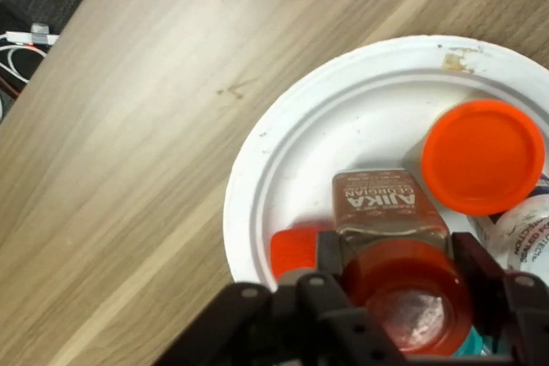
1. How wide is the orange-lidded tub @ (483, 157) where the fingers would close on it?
5.0 centimetres
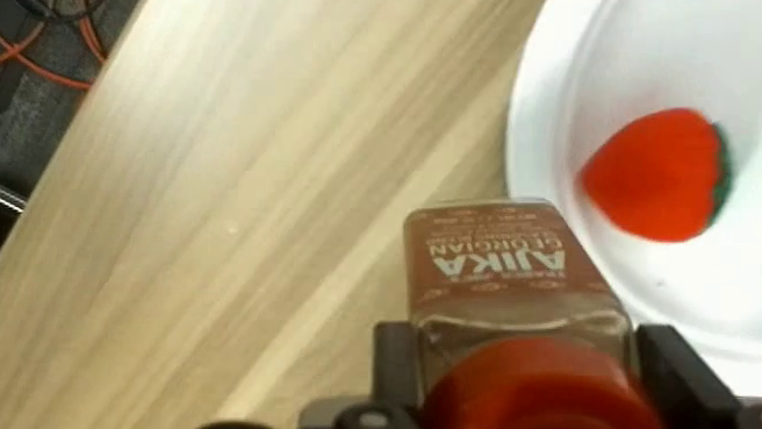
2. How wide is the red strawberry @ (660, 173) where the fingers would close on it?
5.0 centimetres
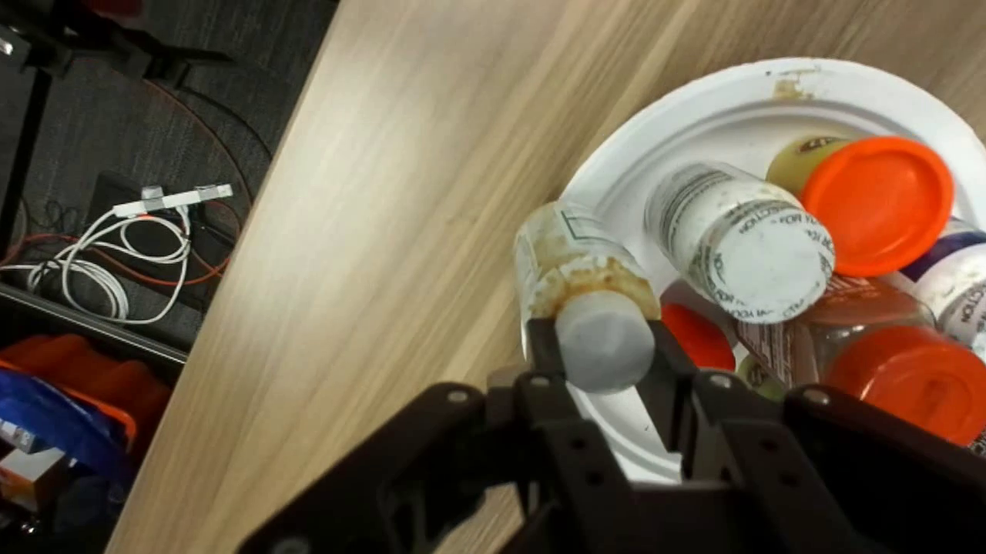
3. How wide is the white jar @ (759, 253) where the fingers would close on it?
4.4 centimetres
